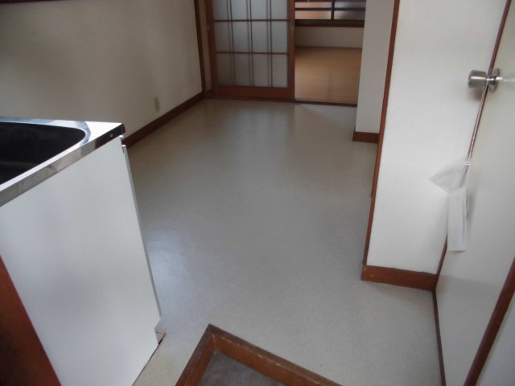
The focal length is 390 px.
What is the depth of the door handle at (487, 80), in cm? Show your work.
Endpoints: (467, 81), (501, 79)
Physical size ≈ 9.3 cm
Apparent size = sqrt((501 - 467)^2 + (81 - 79)^2) = 34 px
Depth = focal length * physical size / apparent size = 390 * 9.3 / 34 = 106.7 cm
